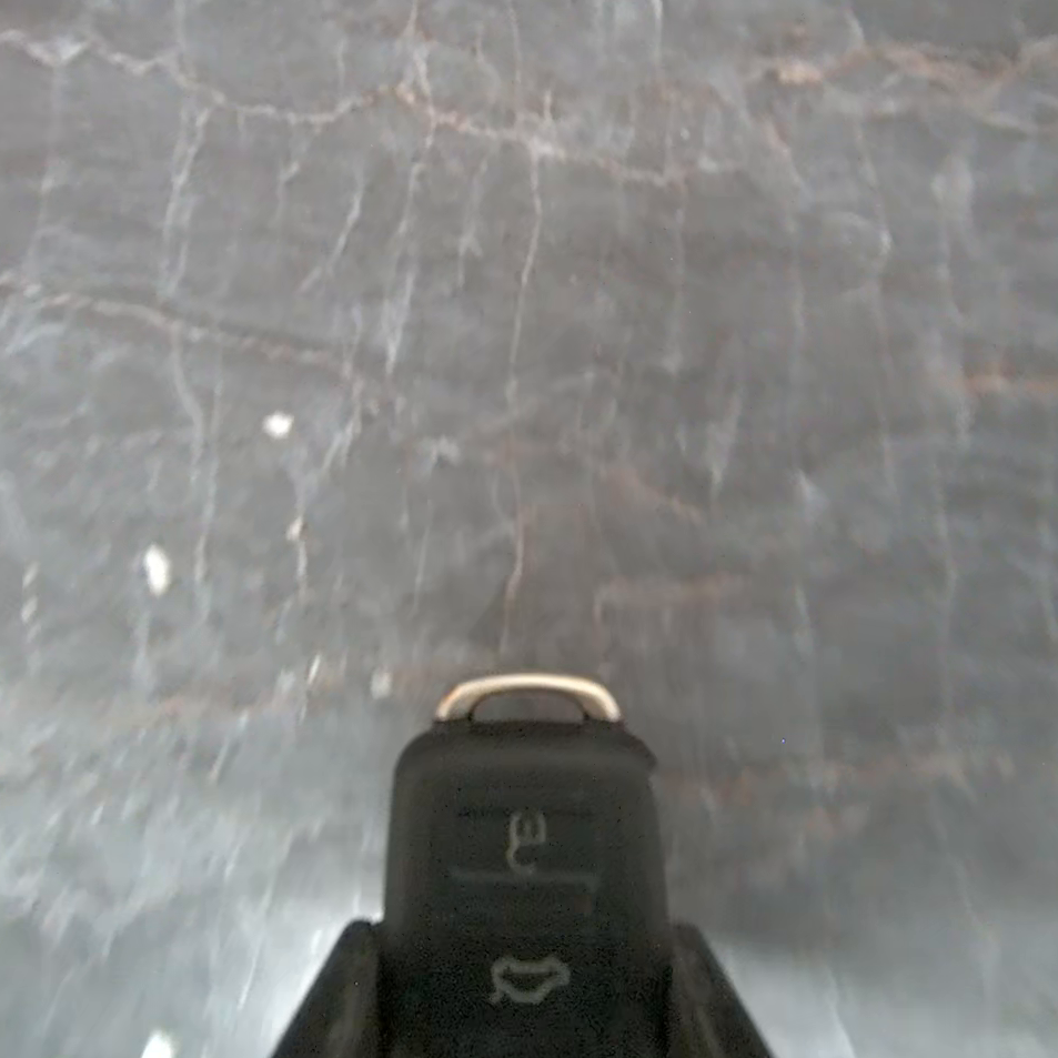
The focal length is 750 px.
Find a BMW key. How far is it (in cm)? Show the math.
Pixel: (525, 926)
Endpoints: (383, 935), (668, 935)
Span in the image = 668 - 383 = 285 px
True span ≈ 3.1 cm
Depth = focal length · true span / span in the image = 750 · 3.1 / 285 = 8.2 cm
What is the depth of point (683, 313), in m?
0.10
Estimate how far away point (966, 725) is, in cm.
10.1
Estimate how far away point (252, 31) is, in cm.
10.1
